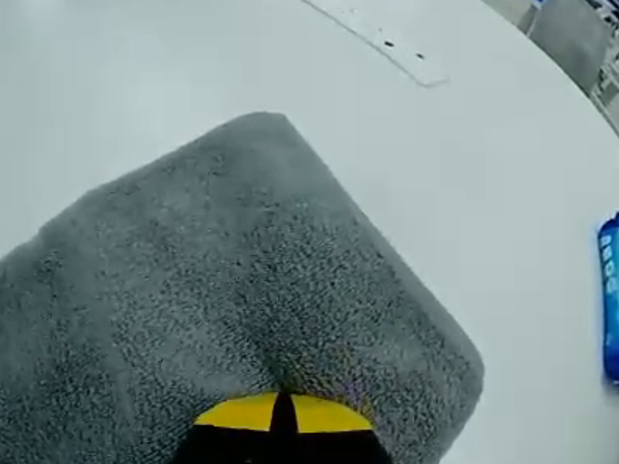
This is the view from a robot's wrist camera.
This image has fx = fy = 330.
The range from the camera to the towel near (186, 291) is 0.108 metres.
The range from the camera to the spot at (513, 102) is 0.301 metres.
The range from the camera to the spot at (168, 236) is 0.115 metres.
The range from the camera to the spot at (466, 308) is 0.158 metres.
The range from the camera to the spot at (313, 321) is 0.112 metres.
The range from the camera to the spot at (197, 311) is 0.106 metres.
